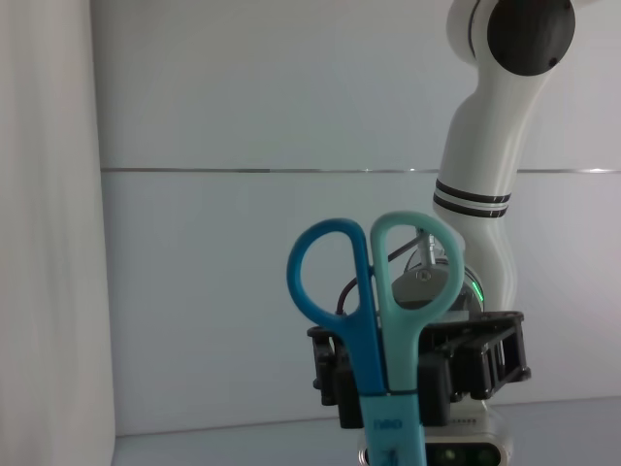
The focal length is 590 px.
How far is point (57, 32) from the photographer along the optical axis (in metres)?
0.531

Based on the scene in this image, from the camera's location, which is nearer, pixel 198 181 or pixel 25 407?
pixel 25 407

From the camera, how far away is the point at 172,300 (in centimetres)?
80.8

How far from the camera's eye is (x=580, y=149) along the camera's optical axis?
0.853 meters

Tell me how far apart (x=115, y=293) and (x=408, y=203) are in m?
0.420

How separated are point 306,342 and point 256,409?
127 mm

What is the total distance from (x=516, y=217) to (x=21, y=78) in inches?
26.62

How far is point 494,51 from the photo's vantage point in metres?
0.409

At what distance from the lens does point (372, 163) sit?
2.636 feet

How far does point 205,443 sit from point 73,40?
1.798 ft

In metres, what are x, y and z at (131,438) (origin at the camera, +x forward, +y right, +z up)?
(0.837, -0.262, -0.288)

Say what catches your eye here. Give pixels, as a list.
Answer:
- scissors (375, 319)

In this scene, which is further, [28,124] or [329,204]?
[329,204]

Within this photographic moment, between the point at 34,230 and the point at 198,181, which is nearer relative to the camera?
the point at 34,230

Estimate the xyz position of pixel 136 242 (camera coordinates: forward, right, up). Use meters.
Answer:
(0.778, -0.239, -0.010)

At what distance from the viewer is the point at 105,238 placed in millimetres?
770

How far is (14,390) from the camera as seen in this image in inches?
15.79

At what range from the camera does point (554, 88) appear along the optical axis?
2.689ft
